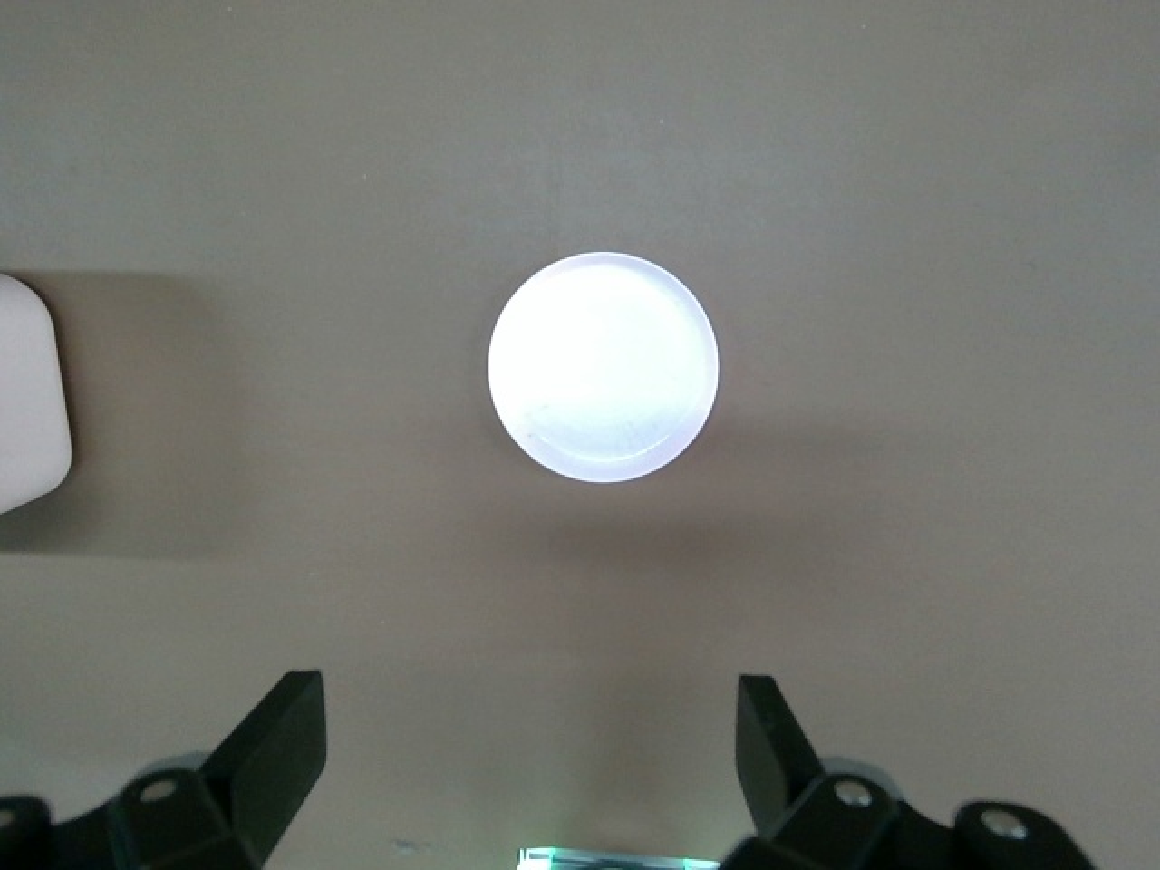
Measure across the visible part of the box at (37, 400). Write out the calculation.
True span ≈ 17.7 cm
Edges: (37, 292), (37, 499)
Span in pixels = 499 − 292 = 207 px
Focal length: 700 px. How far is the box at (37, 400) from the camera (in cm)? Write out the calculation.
Depth = focal length × true span ÷ span in pixels = 700 × 17.7 ÷ 207 = 59.9 cm
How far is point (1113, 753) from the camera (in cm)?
62.1
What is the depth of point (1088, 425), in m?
0.566
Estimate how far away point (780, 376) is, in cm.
57.6
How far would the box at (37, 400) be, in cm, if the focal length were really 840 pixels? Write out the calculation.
Depth = focal length × true span ÷ span in pixels = 840 × 17.7 ÷ 207 = 71.8 cm
